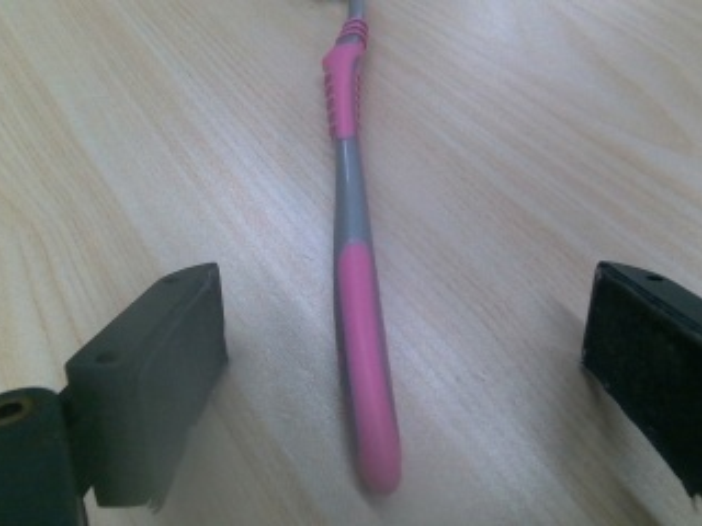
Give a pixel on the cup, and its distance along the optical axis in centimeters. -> Cup not visible.
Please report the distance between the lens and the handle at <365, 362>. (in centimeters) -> 9.6 cm.
